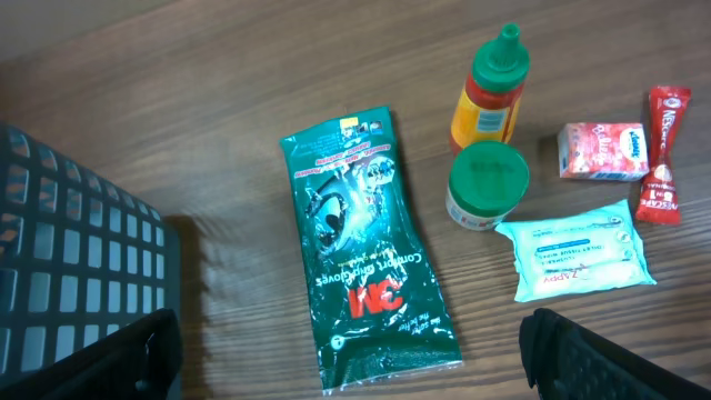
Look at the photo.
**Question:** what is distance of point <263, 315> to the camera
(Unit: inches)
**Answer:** Maybe 16.0 in.

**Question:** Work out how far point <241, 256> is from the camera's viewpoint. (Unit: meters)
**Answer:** About 0.431 m from the camera.

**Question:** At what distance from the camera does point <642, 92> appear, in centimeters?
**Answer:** 39.4 cm from the camera.

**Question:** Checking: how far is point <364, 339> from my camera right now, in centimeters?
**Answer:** Maybe 36.3 cm.

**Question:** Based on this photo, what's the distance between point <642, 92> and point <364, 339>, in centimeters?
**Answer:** It comes to 40.4 cm.

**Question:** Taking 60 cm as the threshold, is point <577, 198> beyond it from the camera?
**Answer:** no

